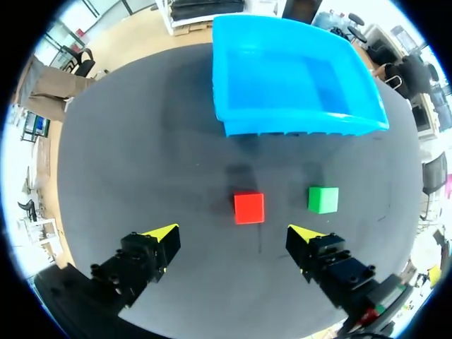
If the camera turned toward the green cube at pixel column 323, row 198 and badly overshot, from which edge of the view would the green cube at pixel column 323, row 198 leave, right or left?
left
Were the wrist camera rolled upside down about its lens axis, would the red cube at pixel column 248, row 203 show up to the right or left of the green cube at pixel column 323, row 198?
right
